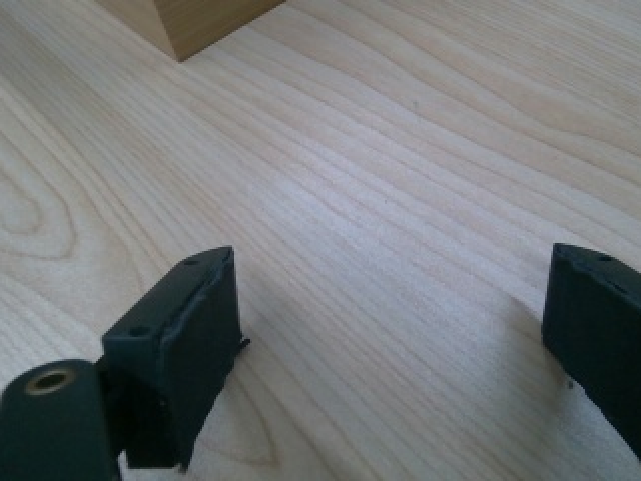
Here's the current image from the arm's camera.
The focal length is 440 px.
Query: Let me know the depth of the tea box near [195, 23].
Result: 15.0 cm
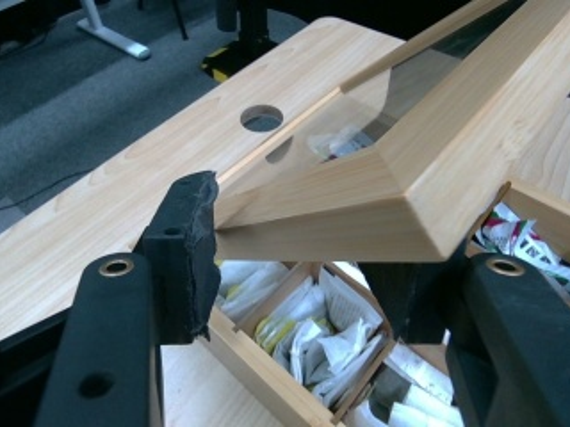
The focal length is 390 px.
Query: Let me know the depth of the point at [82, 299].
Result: 6.4 cm
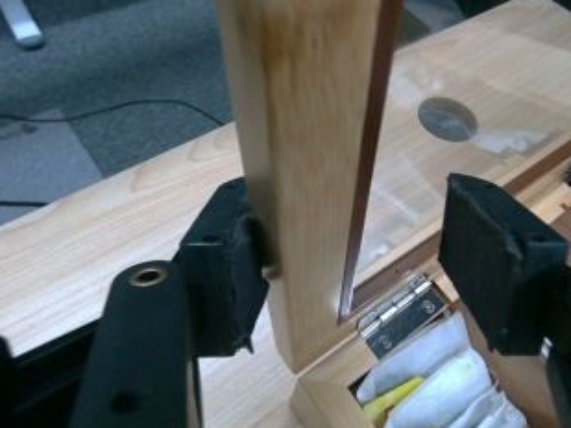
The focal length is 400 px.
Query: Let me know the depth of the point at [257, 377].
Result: 20.7 cm
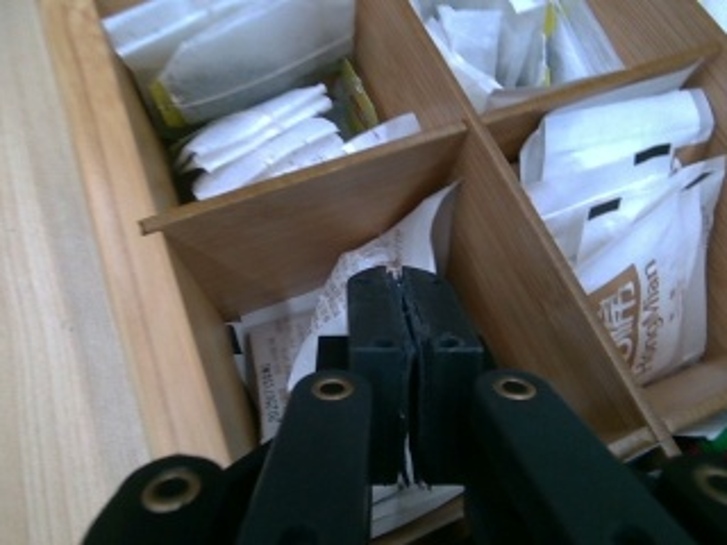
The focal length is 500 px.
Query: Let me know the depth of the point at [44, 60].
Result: 19.9 cm
